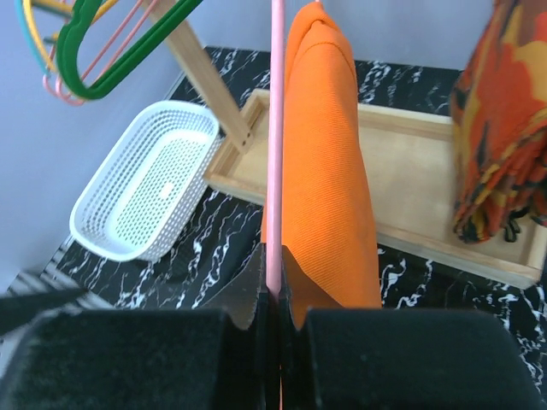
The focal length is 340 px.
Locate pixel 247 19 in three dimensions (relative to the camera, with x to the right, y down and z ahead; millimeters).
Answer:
(-70, -454, 795)

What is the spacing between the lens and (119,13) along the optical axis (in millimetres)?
804

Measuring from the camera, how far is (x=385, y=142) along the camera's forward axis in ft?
2.077

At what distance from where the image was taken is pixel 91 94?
0.366 metres

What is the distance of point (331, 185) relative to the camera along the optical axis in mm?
215

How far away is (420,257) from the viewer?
0.530m

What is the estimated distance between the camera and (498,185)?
306 mm

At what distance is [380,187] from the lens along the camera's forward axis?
0.596 meters

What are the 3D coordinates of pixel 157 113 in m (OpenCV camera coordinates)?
(-0.277, -0.222, 0.776)

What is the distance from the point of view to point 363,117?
0.641 meters

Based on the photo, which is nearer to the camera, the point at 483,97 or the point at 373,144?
the point at 483,97

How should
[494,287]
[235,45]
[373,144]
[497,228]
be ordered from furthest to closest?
1. [235,45]
2. [373,144]
3. [494,287]
4. [497,228]

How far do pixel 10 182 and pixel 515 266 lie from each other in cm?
94.0

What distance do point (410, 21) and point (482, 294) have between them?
49.7 cm

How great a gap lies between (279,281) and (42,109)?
0.842 metres

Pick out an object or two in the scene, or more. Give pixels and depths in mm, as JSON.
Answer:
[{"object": "trousers", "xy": [329, 171], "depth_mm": 219}]

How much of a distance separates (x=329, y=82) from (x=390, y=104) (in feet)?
1.565

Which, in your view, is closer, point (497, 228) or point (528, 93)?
point (528, 93)
